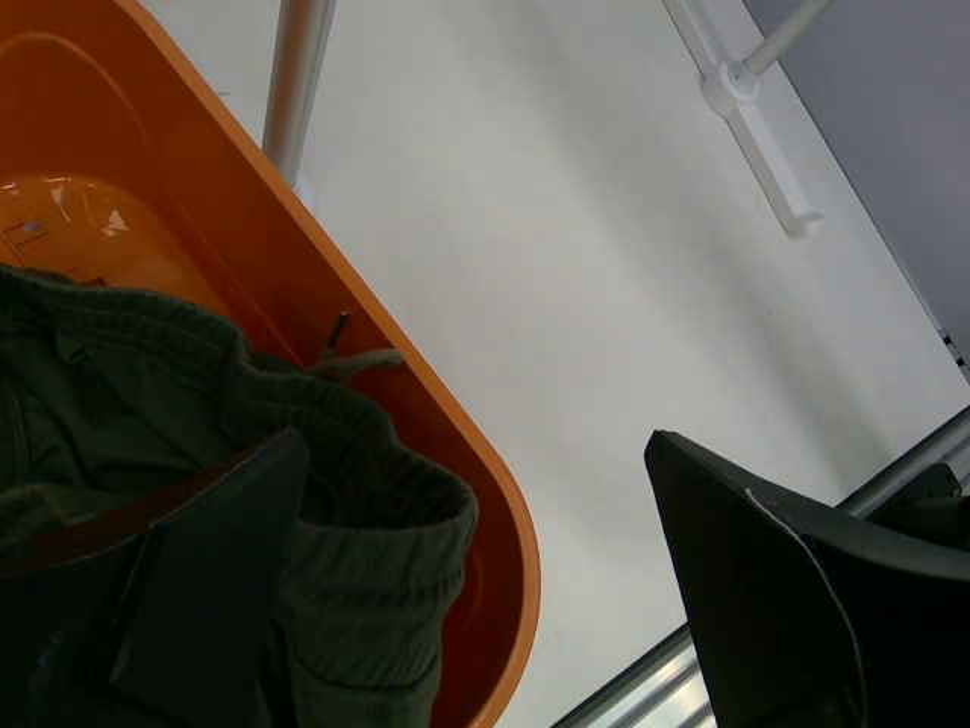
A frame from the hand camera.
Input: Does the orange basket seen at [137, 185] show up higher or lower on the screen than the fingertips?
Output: In the picture, the orange basket seen at [137, 185] appears higher than the fingertips.
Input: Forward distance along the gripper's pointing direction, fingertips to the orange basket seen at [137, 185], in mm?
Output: Measured along the approach axis, the fingertips are short of the orange basket seen at [137, 185] by 230 mm.
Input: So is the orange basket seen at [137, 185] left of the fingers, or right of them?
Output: Measured against the claw, the orange basket seen at [137, 185] lies left.
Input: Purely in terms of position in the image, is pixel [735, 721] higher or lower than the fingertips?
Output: In the image, pixel [735, 721] appears lower than the fingertips.
